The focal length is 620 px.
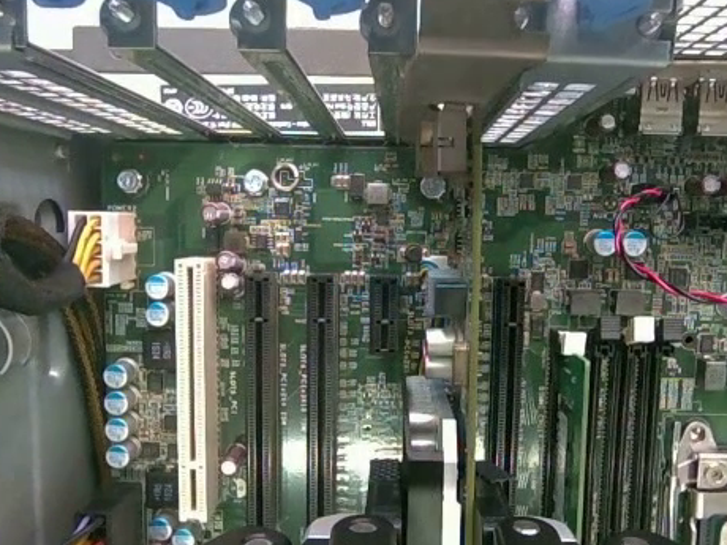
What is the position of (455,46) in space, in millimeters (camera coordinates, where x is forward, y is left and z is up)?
(95, -14, 35)

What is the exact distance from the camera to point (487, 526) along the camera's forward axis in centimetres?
10.9

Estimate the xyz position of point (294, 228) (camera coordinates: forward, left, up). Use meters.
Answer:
(0.209, 0.022, 0.015)

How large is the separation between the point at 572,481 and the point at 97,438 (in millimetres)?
162

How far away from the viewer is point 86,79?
0.414 feet

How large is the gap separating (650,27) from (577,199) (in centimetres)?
11.4

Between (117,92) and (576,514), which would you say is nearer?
(117,92)

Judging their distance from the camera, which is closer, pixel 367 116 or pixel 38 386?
pixel 367 116

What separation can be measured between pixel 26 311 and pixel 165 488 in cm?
8.6

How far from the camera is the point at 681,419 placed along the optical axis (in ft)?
0.671

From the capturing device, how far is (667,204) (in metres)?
0.199

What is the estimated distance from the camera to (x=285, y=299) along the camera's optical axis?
0.210m

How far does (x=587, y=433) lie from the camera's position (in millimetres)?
199

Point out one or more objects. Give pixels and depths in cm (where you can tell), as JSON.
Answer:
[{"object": "green motherboard", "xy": [296, 212], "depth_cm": 20.9}, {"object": "gpu", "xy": [436, 443]}]

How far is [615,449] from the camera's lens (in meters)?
0.206

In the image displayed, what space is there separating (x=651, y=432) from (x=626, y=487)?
2.1 cm

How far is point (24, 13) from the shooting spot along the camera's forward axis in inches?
3.94
